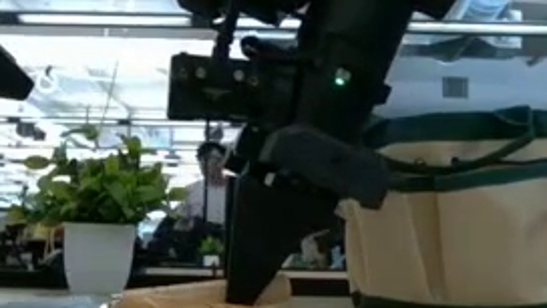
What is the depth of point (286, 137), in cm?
27.7
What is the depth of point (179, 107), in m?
0.338
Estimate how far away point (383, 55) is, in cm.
35.9
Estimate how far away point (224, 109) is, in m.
0.341
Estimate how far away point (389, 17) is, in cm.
35.5
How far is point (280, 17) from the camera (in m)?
0.395
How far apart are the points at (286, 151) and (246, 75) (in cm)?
6.6
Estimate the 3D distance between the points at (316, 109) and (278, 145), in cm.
7.6
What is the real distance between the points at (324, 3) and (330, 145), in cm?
11.2
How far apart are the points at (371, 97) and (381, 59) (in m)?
0.022
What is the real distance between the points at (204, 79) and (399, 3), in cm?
11.8
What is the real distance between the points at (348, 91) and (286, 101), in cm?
3.5
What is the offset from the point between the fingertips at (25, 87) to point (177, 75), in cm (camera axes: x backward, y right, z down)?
-0.6, 7.4, -0.7
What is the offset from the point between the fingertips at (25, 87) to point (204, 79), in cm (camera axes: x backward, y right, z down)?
0.1, 8.8, -0.4
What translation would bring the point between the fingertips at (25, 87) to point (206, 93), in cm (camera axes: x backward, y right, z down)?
-1.4, 8.7, 0.1
